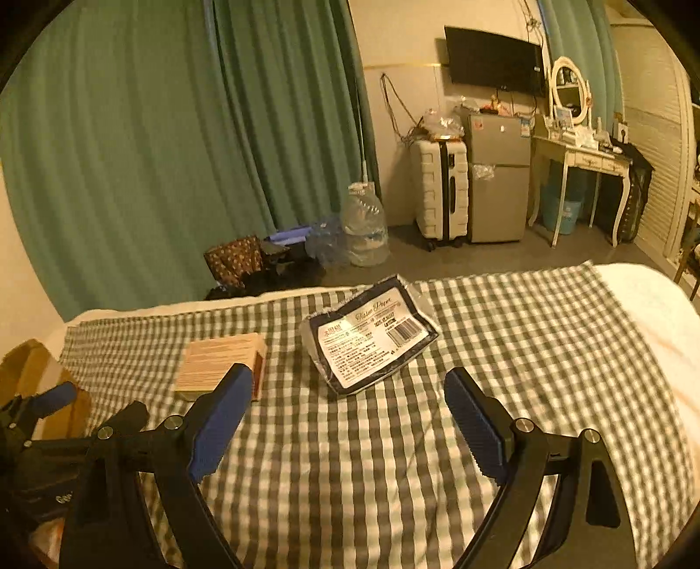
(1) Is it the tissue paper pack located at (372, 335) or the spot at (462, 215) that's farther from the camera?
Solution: The spot at (462, 215).
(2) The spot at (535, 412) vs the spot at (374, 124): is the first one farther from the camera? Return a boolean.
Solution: False
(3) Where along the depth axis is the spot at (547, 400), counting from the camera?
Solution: About 18.6 centimeters.
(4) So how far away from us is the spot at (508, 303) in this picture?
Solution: About 28.1 centimeters.
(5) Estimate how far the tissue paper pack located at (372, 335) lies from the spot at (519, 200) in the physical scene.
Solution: About 150.4 centimeters.
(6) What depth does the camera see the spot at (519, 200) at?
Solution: About 127.0 centimeters.
